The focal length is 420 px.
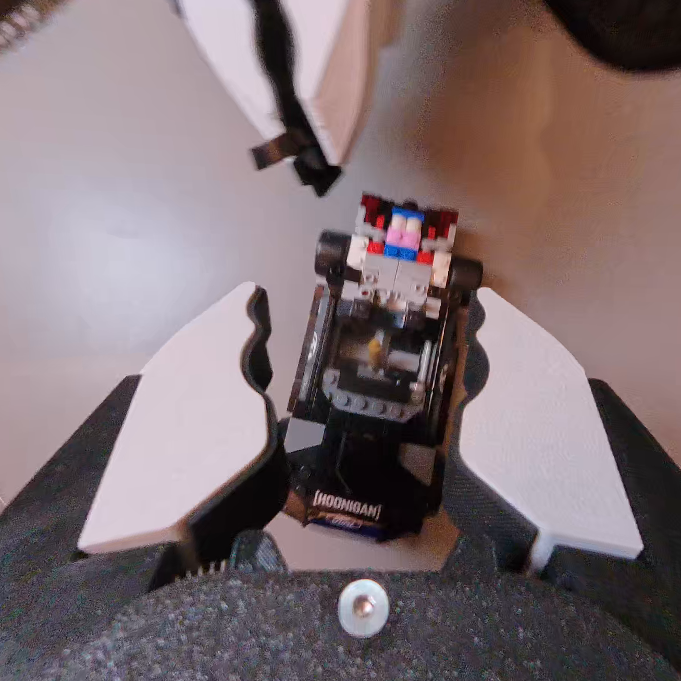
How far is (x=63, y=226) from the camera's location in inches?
9.24

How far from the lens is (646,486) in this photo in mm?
66

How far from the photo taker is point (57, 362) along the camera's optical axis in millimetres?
226

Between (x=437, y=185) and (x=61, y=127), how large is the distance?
212 millimetres

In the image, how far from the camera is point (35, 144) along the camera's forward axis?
24.1 cm

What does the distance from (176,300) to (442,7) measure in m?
0.229

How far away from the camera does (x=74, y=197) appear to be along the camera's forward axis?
0.236 metres

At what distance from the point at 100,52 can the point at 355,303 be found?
217 mm

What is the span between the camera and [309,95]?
115 mm

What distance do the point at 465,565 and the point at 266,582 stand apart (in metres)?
0.026

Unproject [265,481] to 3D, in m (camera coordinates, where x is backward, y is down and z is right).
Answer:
(-0.073, 0.023, -0.012)

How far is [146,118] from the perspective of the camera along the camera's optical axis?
0.239m

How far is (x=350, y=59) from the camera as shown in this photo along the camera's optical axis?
0.110 m

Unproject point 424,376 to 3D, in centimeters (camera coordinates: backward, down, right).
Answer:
(-18.9, 1.6, 3.9)

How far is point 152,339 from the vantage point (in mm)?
224

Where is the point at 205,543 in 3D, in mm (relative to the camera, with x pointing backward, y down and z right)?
(-67, 31, -20)
